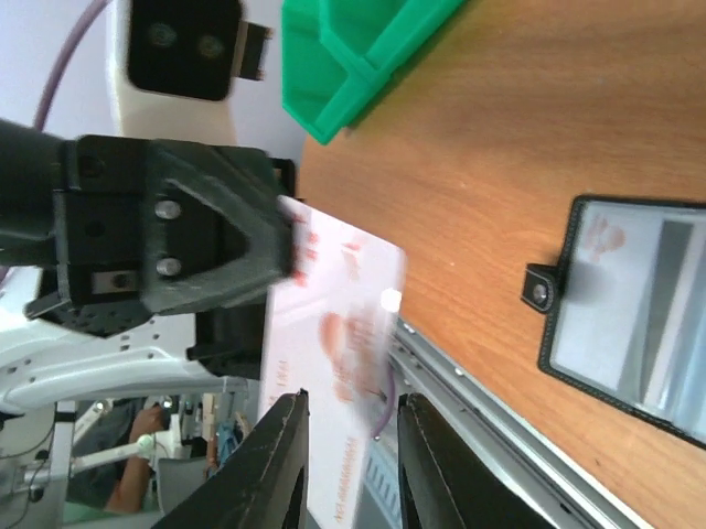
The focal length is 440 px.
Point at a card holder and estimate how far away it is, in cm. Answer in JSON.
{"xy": [621, 300], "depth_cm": 21.2}
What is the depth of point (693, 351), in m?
0.183
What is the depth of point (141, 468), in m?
1.324
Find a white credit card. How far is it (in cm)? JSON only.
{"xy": [332, 314], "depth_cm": 10.7}
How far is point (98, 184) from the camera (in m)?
0.154
